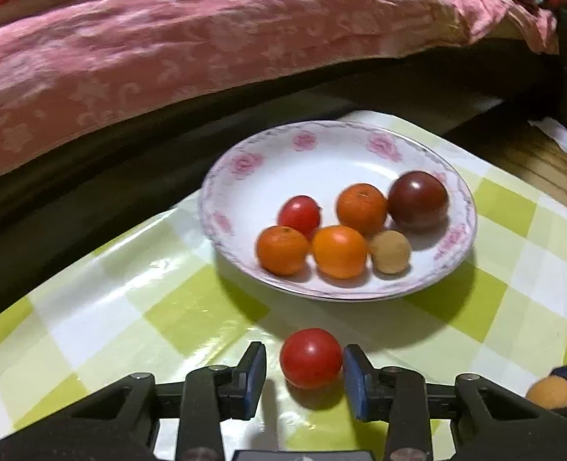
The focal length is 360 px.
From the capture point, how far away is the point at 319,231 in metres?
0.205

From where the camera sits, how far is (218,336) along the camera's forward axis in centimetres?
18.8

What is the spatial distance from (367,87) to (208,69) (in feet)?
0.634

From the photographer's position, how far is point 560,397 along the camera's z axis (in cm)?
10.3

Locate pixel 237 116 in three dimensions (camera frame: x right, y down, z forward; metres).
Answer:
(-0.038, -0.094, 0.280)

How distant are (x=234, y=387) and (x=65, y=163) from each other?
20.4 centimetres

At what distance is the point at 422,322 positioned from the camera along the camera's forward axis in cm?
18.9

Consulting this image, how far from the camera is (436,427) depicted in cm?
14.0

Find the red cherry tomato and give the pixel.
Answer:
(311, 358)

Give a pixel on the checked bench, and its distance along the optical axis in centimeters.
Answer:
[540,244], 22.7 centimeters

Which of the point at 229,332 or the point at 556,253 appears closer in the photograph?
the point at 229,332

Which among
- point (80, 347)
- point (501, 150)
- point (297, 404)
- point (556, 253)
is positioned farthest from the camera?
point (501, 150)

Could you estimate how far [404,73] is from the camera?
0.403 metres

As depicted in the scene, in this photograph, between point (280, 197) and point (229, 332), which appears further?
point (280, 197)

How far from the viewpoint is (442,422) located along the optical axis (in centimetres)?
14.1

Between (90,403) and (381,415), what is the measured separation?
3.20 inches

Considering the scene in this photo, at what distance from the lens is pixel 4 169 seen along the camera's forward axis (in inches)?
7.12

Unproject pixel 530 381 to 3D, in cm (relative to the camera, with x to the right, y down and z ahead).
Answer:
(13.9, 8.2, 15.1)

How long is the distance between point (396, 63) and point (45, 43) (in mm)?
373
